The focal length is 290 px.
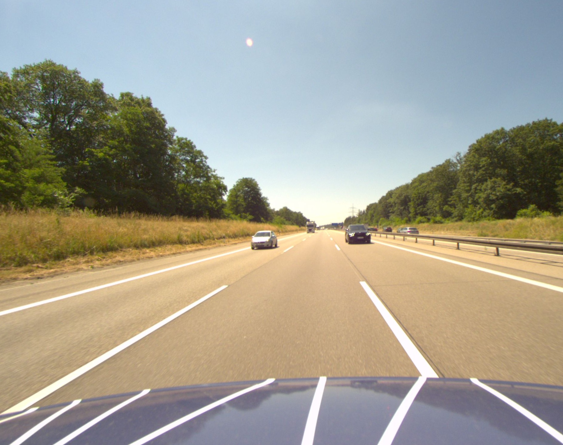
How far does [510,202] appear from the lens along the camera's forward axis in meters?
64.7

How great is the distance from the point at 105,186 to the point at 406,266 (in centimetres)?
4052

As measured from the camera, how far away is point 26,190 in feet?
85.8

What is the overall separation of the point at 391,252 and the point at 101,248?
16374mm

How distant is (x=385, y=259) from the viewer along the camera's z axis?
13.1 meters

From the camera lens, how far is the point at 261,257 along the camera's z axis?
58.5 ft

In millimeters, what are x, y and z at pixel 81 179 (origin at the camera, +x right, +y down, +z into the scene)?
(-23158, -5011, 39075)

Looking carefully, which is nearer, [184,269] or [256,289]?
[256,289]

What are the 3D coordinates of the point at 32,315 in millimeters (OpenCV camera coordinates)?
(-5317, 2040, 7254)

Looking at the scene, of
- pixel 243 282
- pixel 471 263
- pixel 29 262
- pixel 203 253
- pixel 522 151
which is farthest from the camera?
pixel 522 151

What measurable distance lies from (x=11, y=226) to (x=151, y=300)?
10.5 m

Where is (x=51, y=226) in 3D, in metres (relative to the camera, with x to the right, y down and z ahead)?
(-11.29, 0.23, 16.71)

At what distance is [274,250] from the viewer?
22.2 m

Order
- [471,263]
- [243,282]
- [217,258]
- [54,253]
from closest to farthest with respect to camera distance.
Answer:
[243,282] < [471,263] < [54,253] < [217,258]

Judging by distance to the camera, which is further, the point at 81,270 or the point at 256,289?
the point at 81,270

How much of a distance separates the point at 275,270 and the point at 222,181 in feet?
204

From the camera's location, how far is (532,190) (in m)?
59.2

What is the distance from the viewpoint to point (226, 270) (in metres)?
12.5

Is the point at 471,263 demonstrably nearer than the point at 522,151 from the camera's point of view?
Yes

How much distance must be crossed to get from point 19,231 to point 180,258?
297 inches

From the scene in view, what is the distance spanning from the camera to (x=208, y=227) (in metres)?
36.6

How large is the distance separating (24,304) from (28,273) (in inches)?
224

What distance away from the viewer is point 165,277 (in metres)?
11.8
